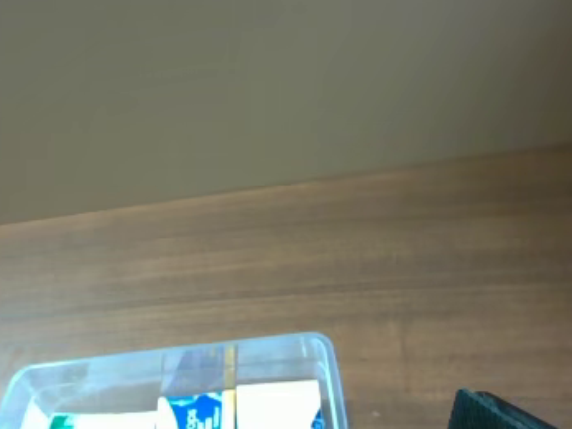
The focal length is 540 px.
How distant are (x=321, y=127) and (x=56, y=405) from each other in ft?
1.650

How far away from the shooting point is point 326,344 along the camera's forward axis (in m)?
0.483

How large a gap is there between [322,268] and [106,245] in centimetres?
34.0

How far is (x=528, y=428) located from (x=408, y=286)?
58.1 centimetres

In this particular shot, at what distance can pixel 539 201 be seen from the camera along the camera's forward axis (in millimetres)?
730

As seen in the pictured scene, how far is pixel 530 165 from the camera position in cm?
79.2

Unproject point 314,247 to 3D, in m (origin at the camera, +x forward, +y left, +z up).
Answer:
(0.725, -0.035, -0.044)

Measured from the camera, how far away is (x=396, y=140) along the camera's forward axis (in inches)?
31.53

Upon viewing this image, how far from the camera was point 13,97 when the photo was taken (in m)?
0.732

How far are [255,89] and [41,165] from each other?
1.204ft

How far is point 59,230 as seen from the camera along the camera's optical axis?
848mm

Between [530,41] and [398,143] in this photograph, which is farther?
[398,143]

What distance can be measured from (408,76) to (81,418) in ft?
1.901

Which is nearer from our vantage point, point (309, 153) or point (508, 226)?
point (508, 226)

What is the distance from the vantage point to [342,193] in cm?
80.9

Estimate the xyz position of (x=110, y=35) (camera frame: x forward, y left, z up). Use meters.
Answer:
(0.680, 0.232, 0.238)

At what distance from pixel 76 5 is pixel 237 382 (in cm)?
50.4

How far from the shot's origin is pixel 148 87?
0.731 meters

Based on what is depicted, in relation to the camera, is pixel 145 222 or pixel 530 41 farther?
pixel 145 222

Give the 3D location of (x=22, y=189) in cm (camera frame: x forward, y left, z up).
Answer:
(84.2, 44.2, 4.2)

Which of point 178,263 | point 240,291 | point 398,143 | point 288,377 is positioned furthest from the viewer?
point 398,143

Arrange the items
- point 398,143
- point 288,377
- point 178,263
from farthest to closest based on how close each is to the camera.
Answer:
point 398,143 → point 178,263 → point 288,377

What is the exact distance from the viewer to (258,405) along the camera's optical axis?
502mm
